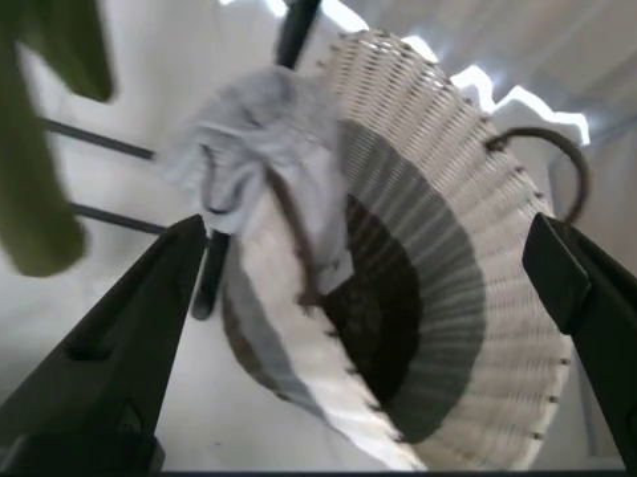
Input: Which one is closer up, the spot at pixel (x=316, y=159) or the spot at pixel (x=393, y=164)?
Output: The spot at pixel (x=316, y=159)
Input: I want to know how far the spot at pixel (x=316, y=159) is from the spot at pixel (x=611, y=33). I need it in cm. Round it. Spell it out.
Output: One hundred eight centimetres
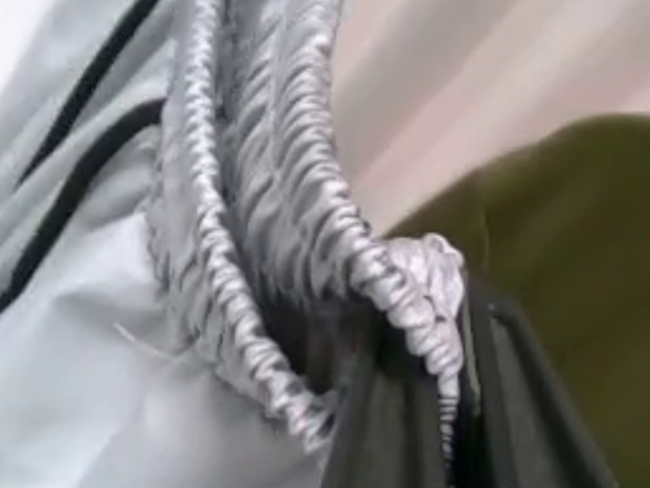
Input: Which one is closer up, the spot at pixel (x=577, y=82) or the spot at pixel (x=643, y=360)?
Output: The spot at pixel (x=643, y=360)
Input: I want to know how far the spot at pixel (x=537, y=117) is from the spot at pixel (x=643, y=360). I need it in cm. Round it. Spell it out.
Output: Eighty-five centimetres
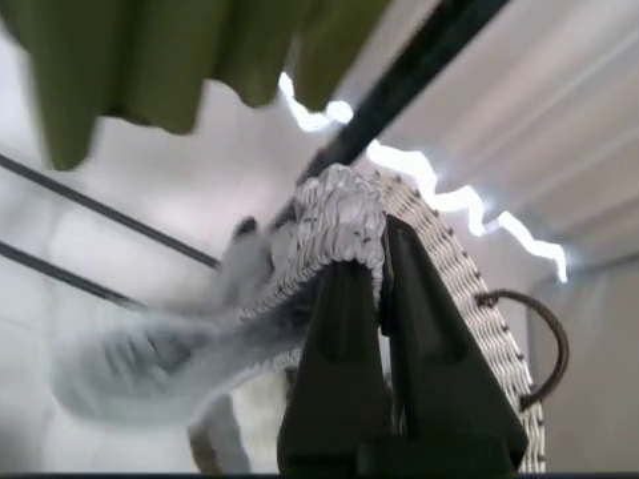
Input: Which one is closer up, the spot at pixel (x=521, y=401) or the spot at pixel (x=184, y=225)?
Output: The spot at pixel (x=521, y=401)
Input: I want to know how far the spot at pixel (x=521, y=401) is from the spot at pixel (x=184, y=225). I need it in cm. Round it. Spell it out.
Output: Sixty-seven centimetres
